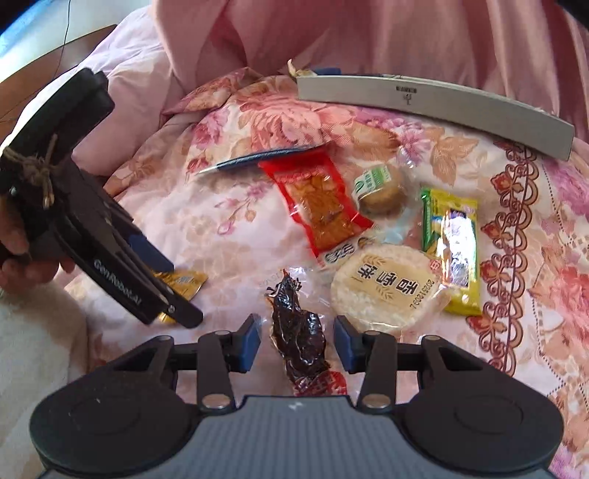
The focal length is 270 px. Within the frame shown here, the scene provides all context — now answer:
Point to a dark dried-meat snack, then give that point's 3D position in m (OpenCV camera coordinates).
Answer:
(298, 332), at (0.001, 0.037, 0.129)

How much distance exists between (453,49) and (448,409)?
576 mm

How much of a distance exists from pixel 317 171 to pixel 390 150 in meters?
0.082

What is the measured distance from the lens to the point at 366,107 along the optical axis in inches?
10.97

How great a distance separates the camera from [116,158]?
0.383 metres

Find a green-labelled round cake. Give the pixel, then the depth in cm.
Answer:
[379,188], 23.1 cm

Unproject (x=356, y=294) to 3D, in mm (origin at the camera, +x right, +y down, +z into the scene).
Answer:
(35, 22, 155)

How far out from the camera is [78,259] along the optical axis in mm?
99

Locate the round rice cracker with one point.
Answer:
(383, 291)

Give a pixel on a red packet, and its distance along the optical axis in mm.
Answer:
(320,206), 254 mm

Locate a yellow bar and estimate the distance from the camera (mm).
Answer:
(451, 243), 186 mm

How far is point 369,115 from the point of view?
264 millimetres

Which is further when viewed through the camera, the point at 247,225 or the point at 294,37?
the point at 294,37

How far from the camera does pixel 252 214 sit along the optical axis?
11.11 inches

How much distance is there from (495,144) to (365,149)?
5.53 inches

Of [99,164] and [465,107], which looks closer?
[465,107]

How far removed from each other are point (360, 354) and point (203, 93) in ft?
1.525

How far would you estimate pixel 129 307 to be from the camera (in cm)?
11.8

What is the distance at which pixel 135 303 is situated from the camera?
12.0 cm

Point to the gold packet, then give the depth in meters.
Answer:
(188, 282), 0.230 meters

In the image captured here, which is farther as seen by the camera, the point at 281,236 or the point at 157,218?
the point at 157,218

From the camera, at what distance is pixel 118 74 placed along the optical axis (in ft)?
1.078

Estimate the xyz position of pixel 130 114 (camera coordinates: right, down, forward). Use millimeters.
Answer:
(-286, -244, 358)
